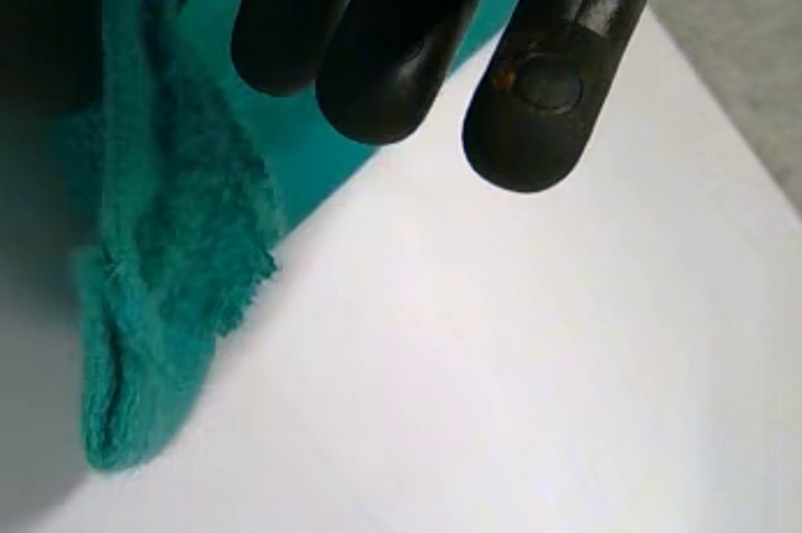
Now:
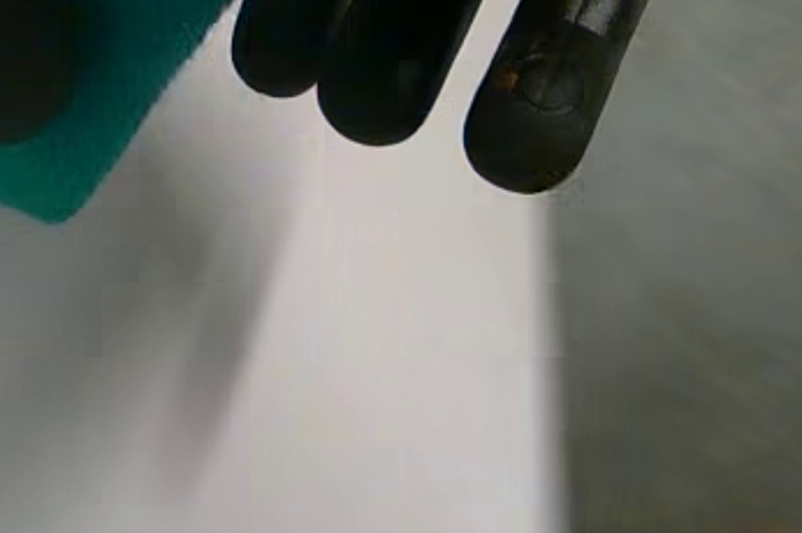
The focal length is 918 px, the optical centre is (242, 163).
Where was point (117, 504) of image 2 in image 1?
out of view
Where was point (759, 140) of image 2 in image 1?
out of view
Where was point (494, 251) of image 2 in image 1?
out of view
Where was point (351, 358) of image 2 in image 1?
out of view
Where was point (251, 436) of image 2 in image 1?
out of view
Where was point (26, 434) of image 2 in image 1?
out of view
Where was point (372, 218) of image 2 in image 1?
out of view
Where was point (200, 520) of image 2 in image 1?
out of view
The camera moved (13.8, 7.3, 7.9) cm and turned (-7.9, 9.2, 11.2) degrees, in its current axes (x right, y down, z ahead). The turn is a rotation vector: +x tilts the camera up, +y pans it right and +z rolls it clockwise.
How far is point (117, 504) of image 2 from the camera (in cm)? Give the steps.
Same point in image 1: out of view, so can't triangulate
Depth ≈ 16.7 cm
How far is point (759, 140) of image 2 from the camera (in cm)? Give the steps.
Same point in image 1: out of view, so can't triangulate
Depth ≈ 65.6 cm
